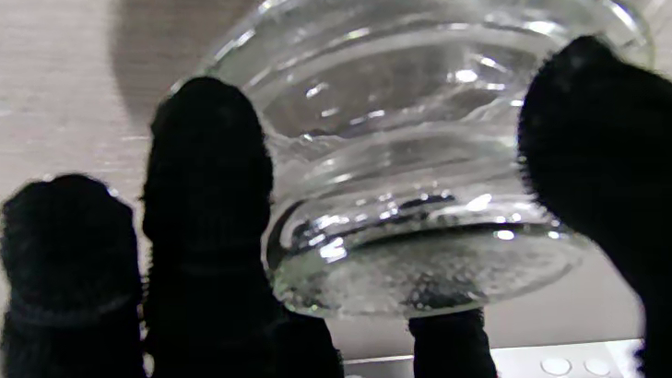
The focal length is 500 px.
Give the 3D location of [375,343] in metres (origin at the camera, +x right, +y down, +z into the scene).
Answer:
(0.035, 0.139, 0.460)

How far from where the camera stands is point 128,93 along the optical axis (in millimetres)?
109

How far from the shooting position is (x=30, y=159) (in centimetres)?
12.6

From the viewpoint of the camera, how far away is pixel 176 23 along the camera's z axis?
94mm

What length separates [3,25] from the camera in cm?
8.8

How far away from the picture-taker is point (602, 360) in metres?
0.53

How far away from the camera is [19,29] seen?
0.292ft

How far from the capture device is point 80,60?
98 mm

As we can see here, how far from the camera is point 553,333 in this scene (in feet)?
1.61

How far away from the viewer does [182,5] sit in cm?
9.1
